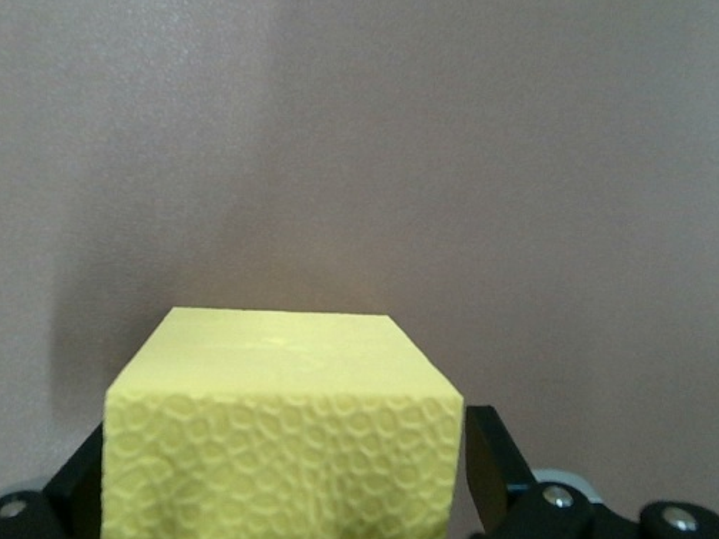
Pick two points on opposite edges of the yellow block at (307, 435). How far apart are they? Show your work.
Real size ≈ 6.0 cm
Opposite edges: (104, 431), (458, 439)
Size in the image = √((458 − 104)² + (439 − 431)²) = 354 px
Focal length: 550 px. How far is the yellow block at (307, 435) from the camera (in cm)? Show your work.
Distance = focal length × real size ÷ size in the image = 550 × 6.0 ÷ 354 = 9.3 cm
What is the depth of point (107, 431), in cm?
9.0
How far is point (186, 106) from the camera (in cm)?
14.9
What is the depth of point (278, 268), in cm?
15.4
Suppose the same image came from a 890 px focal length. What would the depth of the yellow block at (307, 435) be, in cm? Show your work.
Distance = focal length × real size ÷ size in the image = 890 × 6.0 ÷ 354 = 15.1 cm
